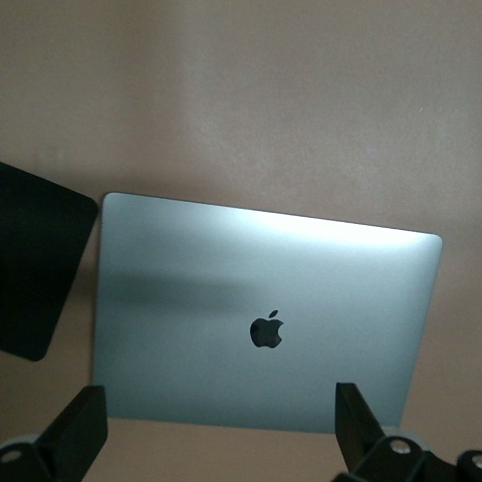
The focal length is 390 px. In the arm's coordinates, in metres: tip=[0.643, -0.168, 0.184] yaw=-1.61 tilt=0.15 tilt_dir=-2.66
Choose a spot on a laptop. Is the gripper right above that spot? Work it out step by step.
Laptop: at (236, 313)
Spot straight below the gripper: (220, 271)
Error right in the image ≈ 0.014 m
Error up in the image ≈ -0.039 m
Image right, in the arm's axes = (cos(yaw), sin(yaw)) = (cos(-1.61), sin(-1.61)) = (-0.039, -0.999)
Image up, in the arm's axes = (-sin(yaw), cos(yaw)) = (0.999, -0.039)
Move = error right × image right + error up × image up = 0.014 × (-0.039, -0.999) + (-0.039) × (0.999, -0.039) = (-0.040, -0.012) m
New position = tip + move = (0.643, -0.168) + (-0.040, -0.012) = (0.603, -0.180) m
Distance to move = √((-0.040)² + (-0.012)²) = 0.042 m
Lined up (within 0.02 m)? 0.042 ≥ 0.02, so no
